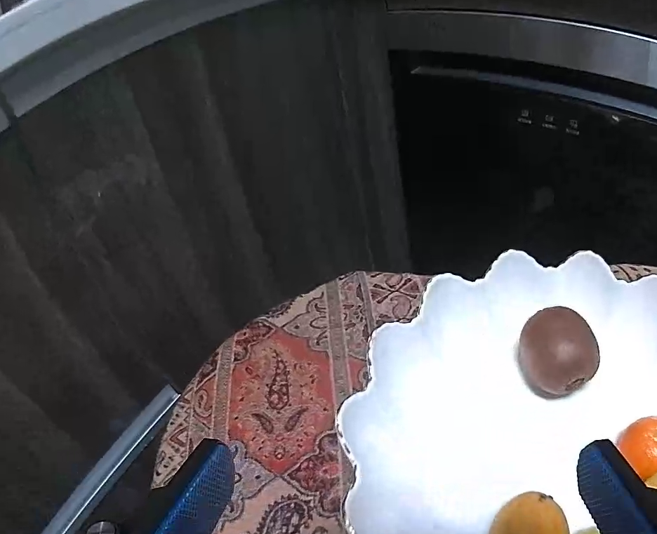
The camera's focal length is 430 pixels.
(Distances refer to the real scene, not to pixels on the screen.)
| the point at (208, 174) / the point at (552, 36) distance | 36.3 centimeters |
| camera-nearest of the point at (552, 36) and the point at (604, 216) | The point at (552, 36) |
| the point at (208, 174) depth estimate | 41.1 centimeters |
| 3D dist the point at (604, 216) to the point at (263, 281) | 41.0 centimeters |
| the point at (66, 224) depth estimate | 31.0 centimeters |
